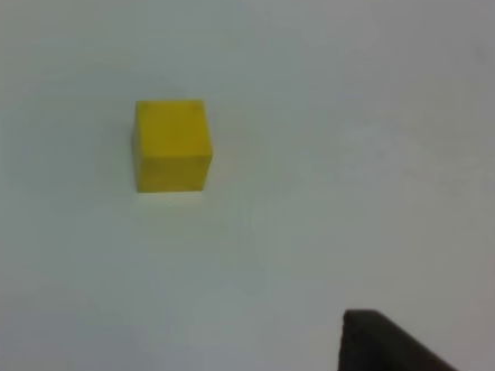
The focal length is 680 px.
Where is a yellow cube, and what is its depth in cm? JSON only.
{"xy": [171, 135], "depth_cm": 37.7}
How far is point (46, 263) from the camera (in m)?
0.371
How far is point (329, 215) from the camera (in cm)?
40.3
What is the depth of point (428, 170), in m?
0.428
